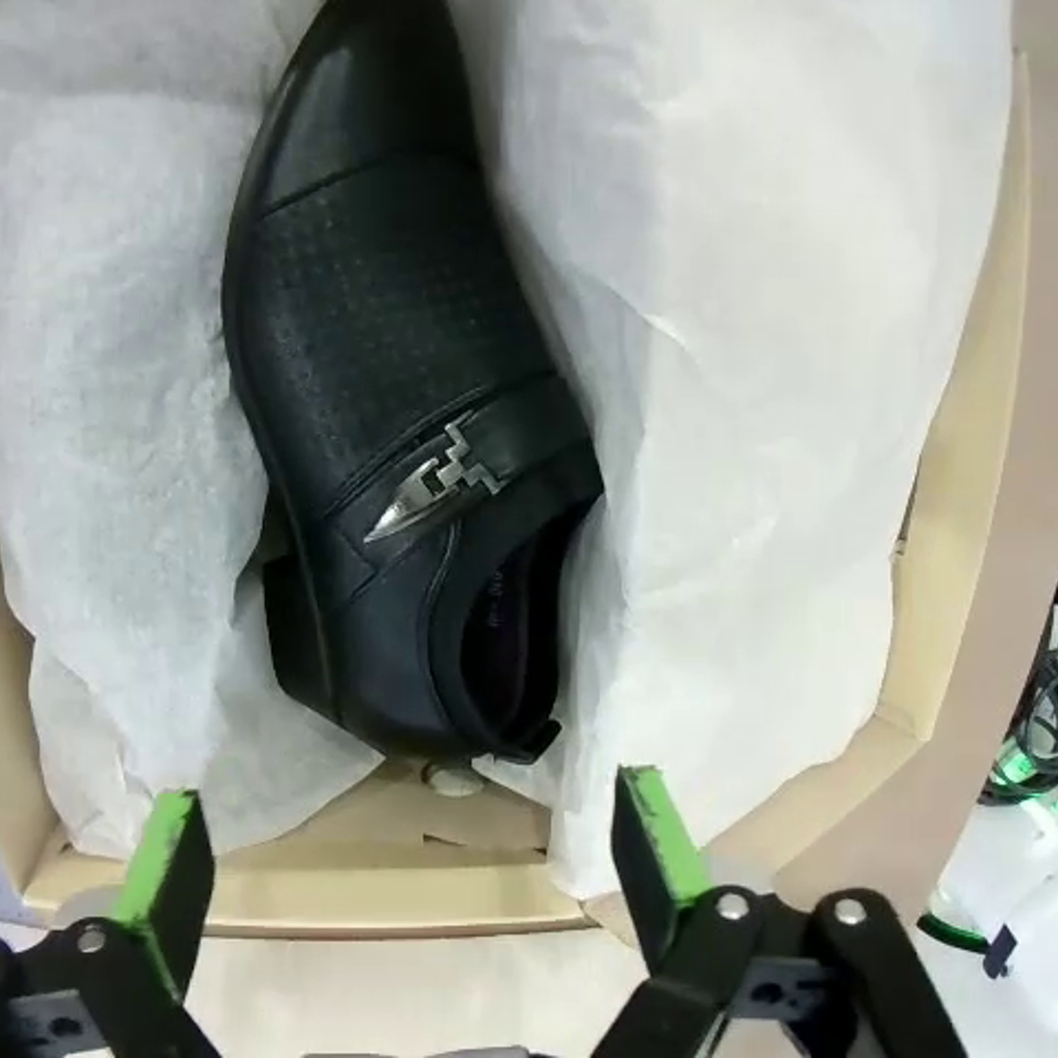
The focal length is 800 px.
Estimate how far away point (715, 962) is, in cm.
8.4
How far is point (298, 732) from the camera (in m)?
0.297
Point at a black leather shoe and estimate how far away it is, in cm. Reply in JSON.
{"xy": [391, 422], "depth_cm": 23.0}
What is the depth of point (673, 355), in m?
0.195
